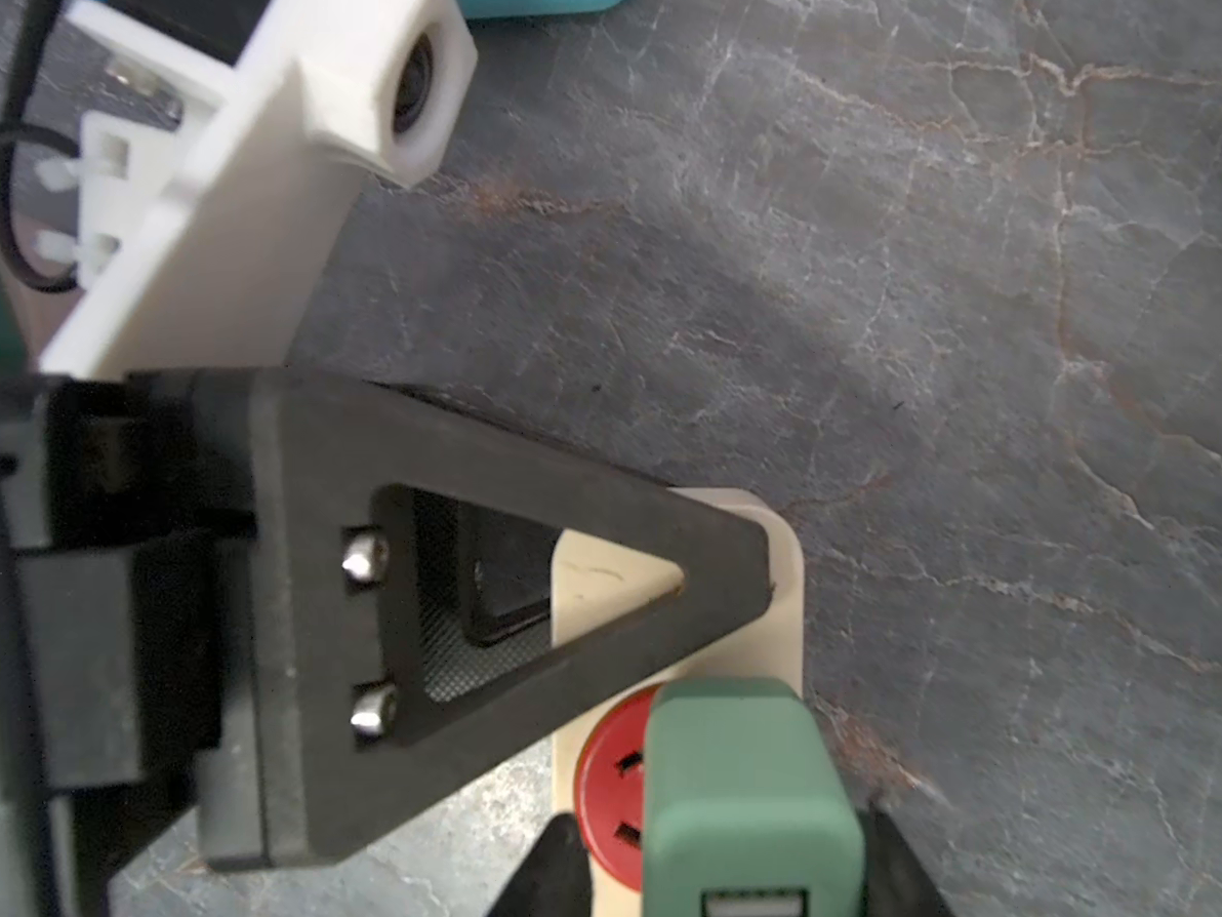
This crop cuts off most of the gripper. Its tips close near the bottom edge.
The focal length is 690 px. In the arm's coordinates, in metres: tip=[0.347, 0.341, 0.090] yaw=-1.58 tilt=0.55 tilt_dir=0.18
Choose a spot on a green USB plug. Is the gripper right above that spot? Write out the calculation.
Green USB plug: pixel (744, 829)
Spot straight below the gripper: (712, 863)
Offset right in the picture ≈ 0.005 m
Offset up in the picture ≈ 0.010 m
Picture right, in the arm's axes = (cos(yaw), sin(yaw)) = (cos(-1.58), sin(-1.58)) = (-0.009, -1.000)
Picture up, in the arm's axes = (-sin(yaw), cos(yaw)) = (1.000, -0.009)
Move = offset right × picture right + offset up × picture up = 0.005 × (-0.009, -1.000) + 0.010 × (1.000, -0.009) = (0.010, -0.005) m
New position = tip + move = (0.347, 0.341) + (0.010, -0.005) = (0.357, 0.336) m
Distance to move = √(0.010² + (-0.005)²) = 0.011 m
Lined up (within 0.02 m)? 0.011 < 0.02, so yes
